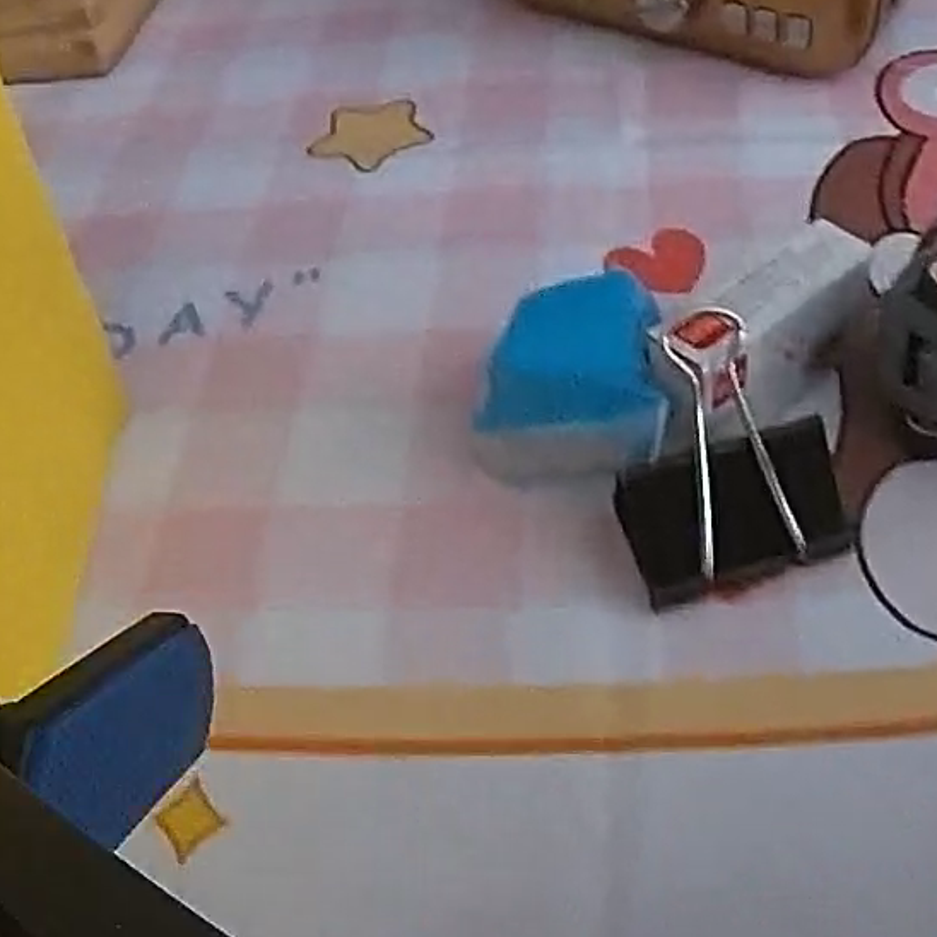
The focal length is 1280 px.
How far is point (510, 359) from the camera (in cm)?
25.0
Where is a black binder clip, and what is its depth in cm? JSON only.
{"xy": [749, 506], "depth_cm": 23.7}
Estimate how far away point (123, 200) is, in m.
0.34
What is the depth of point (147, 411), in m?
0.28
